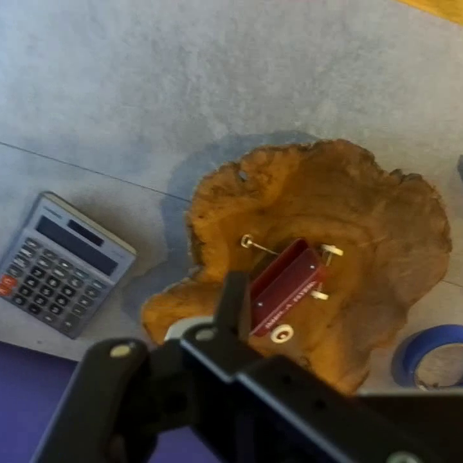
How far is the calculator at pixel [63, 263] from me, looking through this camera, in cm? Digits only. 45.9
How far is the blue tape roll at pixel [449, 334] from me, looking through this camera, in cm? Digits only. 50.1
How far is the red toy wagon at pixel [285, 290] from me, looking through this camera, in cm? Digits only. 43.3
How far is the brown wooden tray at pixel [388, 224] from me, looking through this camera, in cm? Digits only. 43.7
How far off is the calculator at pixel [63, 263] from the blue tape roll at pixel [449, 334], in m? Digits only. 0.399
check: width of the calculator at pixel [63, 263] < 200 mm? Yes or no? Yes.
